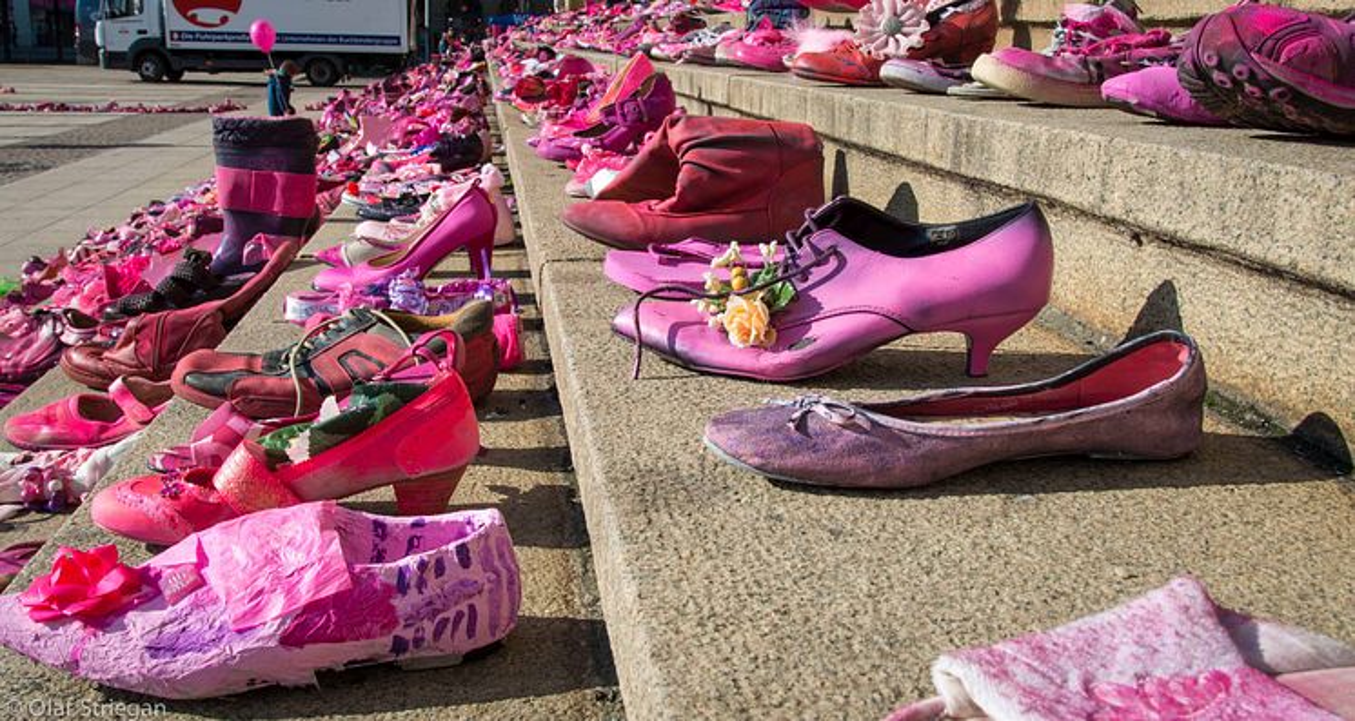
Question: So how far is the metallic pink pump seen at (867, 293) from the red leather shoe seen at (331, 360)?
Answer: 457 millimetres

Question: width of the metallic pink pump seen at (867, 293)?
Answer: 97 millimetres

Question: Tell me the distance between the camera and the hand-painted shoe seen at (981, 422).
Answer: 1041 millimetres

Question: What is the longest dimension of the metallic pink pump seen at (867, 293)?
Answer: 281 millimetres

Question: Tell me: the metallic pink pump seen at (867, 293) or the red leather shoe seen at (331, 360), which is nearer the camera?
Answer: The metallic pink pump

